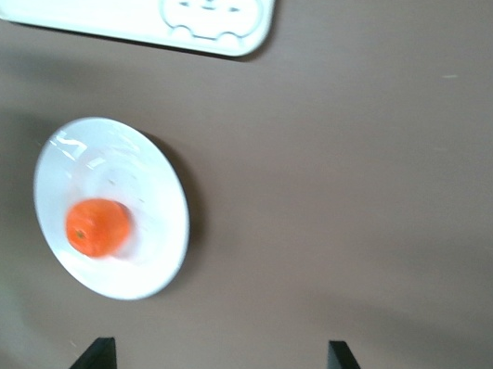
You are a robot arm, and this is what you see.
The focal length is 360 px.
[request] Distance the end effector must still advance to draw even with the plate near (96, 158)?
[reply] 0.304 meters
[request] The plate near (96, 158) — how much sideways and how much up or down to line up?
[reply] Left by 0.179 meters, then up by 0.101 meters
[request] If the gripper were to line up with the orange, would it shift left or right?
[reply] Left
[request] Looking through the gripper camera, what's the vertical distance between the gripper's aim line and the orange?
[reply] Up by 0.023 meters
